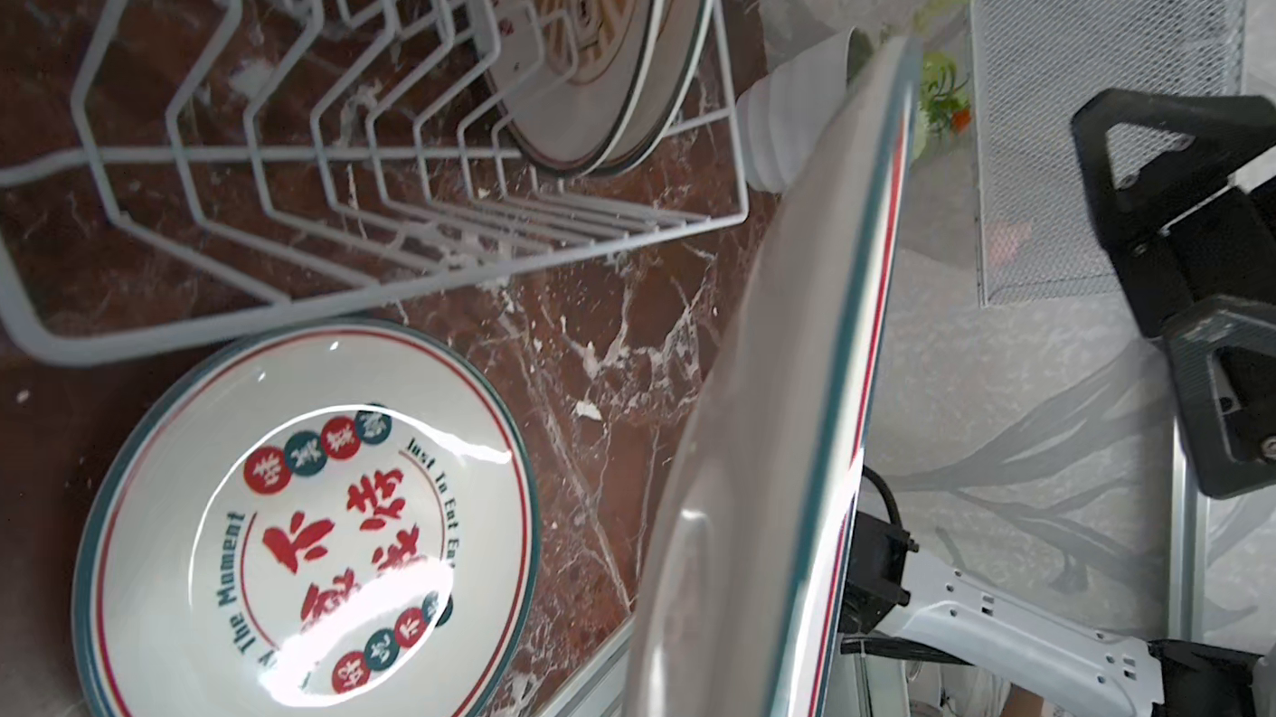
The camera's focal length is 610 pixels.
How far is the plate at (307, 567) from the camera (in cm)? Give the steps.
Physical span ≈ 19.5 cm
Edge pixels: (100, 492), (513, 653)
Span in the image = √((513 - 100)² + (653 - 492)²) = 443 px
Distance = focal length × physical span / span in the image = 610 × 19.5 / 443 = 26.9 cm
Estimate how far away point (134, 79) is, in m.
0.219
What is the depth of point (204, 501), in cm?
22.1
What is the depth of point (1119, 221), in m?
0.268
